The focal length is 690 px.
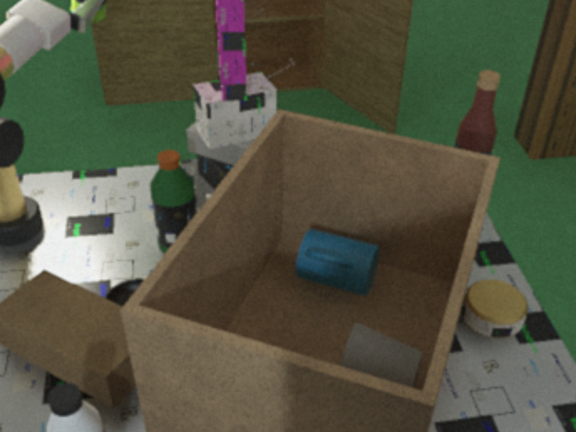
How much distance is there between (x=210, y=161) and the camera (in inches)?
44.04

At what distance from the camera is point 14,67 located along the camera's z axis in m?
0.956

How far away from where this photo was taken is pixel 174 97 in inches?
112.83

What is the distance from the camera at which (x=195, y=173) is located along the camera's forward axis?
3.876 ft

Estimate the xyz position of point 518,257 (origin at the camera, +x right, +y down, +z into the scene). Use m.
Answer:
(0.731, 0.130, 2.162)

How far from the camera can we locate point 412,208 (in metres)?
0.946

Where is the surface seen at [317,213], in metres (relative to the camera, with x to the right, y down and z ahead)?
(0.044, -0.003, 1.015)

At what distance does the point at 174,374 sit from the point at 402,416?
0.232 m

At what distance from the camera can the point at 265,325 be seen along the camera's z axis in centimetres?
93.0

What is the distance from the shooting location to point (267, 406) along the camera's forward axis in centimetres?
66.3

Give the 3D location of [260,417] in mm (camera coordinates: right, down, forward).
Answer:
(-27, 199, 679)

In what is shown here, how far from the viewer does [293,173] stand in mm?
987

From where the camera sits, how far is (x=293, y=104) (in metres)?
2.873
